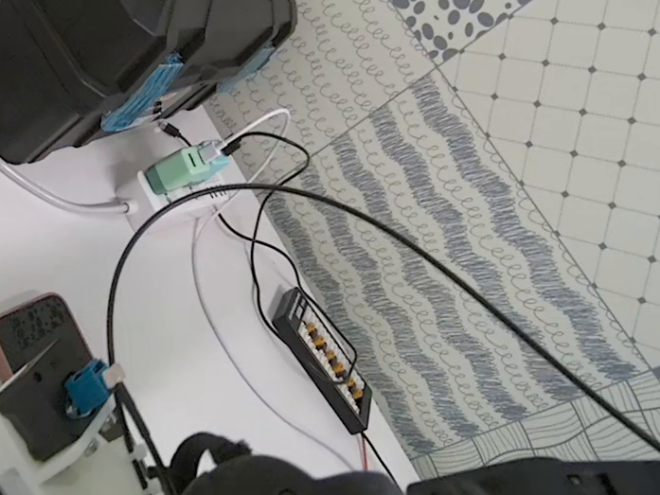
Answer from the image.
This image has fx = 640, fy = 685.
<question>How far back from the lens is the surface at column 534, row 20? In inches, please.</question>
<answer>28.1 in</answer>
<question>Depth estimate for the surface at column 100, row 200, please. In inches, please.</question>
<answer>20.4 in</answer>
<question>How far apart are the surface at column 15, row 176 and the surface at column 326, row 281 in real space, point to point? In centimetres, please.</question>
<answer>46.1 cm</answer>
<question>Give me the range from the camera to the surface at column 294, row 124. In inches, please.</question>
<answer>31.7 in</answer>
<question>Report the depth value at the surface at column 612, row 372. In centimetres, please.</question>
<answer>76.2 cm</answer>
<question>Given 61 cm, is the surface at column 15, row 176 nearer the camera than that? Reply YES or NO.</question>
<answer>YES</answer>
